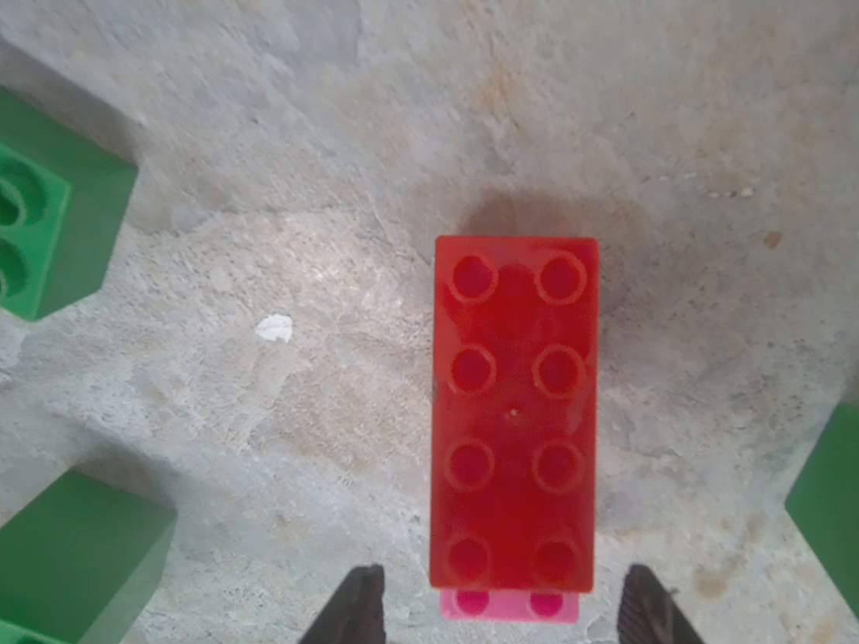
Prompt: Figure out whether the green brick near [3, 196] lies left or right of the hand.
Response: Left, as far as I can tell.

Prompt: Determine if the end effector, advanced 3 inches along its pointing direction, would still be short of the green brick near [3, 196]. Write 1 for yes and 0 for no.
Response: 0

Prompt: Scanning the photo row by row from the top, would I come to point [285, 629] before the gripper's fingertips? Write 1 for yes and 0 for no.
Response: 0.

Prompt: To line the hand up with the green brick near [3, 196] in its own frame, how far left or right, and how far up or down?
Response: Move the gripper 3.8 inches left and 2.3 inches up.

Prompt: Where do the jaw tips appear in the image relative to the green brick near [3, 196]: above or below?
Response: The jaw tips appear below the green brick near [3, 196] in the image.

